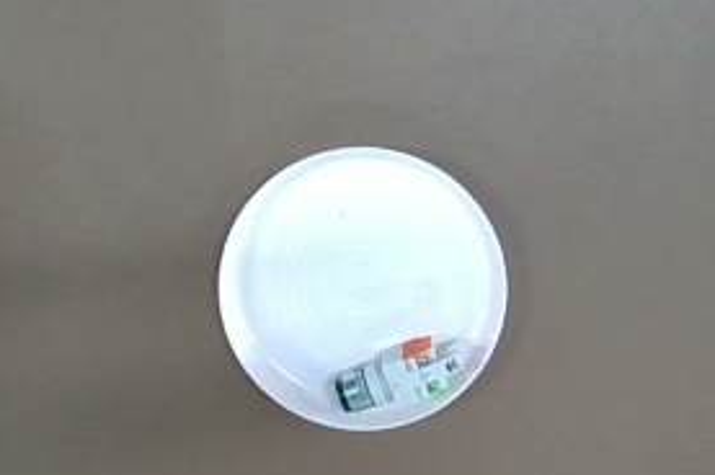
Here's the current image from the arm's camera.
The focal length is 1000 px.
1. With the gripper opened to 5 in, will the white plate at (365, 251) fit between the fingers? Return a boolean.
false
